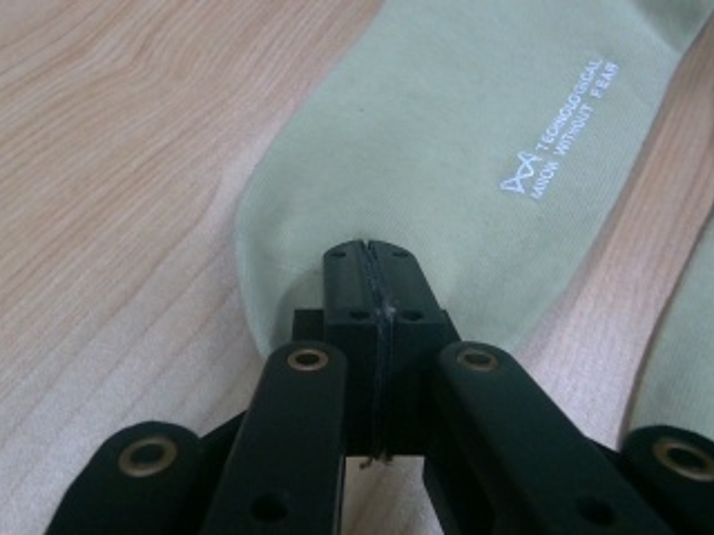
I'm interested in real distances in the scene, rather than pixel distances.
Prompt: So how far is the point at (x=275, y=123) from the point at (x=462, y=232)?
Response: It's about 6.3 centimetres.

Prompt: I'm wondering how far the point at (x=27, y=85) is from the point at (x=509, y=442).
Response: Close to 15.6 centimetres.

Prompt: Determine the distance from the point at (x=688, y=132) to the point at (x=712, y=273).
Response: ~4.6 centimetres

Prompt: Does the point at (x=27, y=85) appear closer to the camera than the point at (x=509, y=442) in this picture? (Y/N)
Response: N

